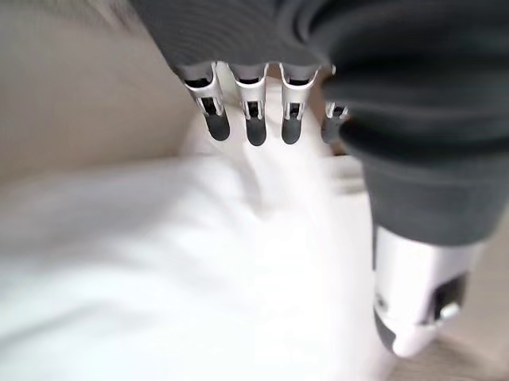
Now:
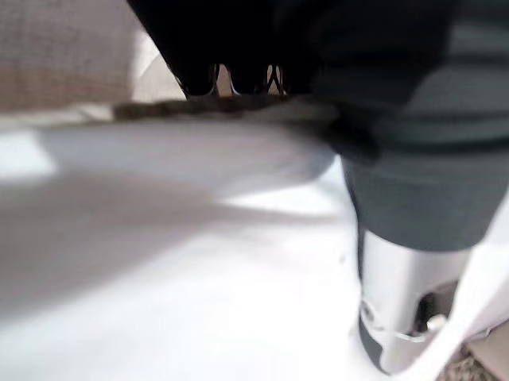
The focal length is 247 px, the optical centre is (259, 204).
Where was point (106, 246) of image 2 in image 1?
out of view
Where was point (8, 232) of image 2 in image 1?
out of view
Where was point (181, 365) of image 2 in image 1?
out of view
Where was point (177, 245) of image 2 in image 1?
out of view
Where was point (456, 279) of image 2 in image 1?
moved
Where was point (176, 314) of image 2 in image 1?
out of view
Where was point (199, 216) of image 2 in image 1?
out of view
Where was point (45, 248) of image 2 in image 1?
out of view
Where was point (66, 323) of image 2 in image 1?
out of view
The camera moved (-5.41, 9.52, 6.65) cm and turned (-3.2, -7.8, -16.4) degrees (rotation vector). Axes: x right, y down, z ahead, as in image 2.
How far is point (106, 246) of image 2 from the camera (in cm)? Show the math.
Same point in image 1: out of view, so can't triangulate
Estimated depth ≈ 10.8 cm
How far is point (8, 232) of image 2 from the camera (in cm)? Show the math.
Same point in image 1: out of view, so can't triangulate
Estimated depth ≈ 9.4 cm
